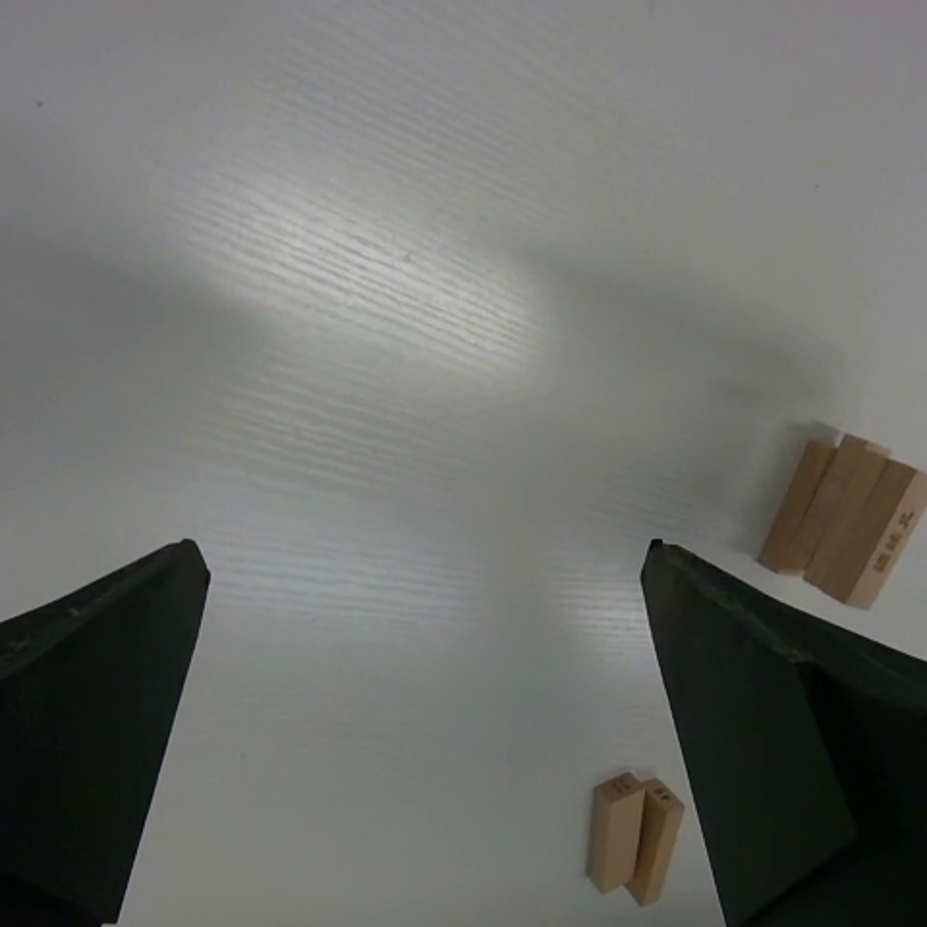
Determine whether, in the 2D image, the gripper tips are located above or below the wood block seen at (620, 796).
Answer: above
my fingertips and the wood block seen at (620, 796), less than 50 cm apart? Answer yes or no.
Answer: yes
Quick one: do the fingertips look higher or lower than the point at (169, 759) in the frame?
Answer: higher
